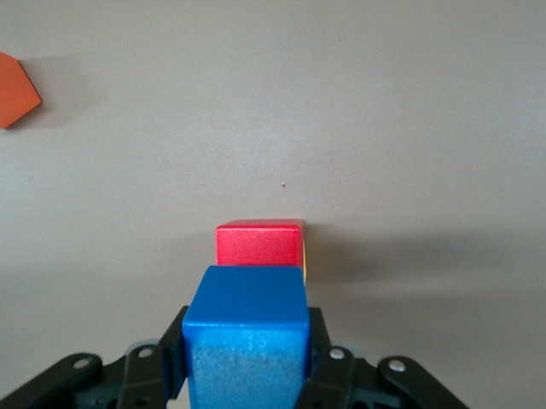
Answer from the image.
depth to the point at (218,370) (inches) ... 4.7
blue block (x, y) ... (246,336)
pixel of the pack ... Not found.
